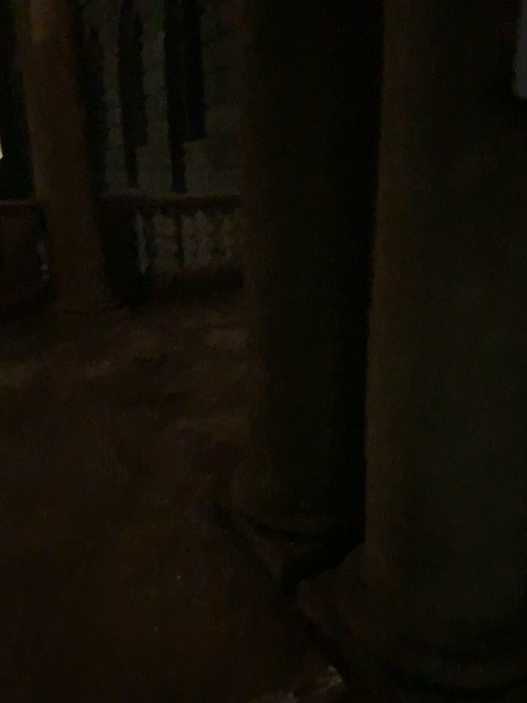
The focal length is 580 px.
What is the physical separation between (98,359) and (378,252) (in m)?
3.29

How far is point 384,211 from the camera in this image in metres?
1.22

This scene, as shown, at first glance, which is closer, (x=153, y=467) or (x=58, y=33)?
(x=153, y=467)

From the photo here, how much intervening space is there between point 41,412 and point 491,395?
9.00ft

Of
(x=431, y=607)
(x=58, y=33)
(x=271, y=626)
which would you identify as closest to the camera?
(x=431, y=607)

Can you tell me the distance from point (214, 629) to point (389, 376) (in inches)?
38.6

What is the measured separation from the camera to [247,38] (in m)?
1.63

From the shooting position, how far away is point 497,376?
119 centimetres

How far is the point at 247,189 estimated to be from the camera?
176 centimetres

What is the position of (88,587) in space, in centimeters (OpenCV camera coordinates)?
(-57, 79, 189)

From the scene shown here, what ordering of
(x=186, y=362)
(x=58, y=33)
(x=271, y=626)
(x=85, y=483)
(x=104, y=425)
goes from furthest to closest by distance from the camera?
(x=58, y=33), (x=186, y=362), (x=104, y=425), (x=85, y=483), (x=271, y=626)

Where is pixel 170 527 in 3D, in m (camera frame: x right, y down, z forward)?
(-0.35, 0.69, 2.20)

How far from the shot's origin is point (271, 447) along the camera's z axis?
193 cm

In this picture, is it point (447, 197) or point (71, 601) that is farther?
point (71, 601)

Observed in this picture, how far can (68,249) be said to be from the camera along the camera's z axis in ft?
15.9

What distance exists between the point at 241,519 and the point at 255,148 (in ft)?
4.07

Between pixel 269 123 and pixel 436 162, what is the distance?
2.19ft

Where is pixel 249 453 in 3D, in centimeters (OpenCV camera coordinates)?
(-4, 38, 202)

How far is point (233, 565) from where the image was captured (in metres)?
1.99

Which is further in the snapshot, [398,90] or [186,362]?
[186,362]

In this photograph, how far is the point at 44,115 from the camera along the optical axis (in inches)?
178

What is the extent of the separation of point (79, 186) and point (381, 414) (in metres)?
4.09

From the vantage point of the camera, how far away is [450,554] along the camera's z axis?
1.33m
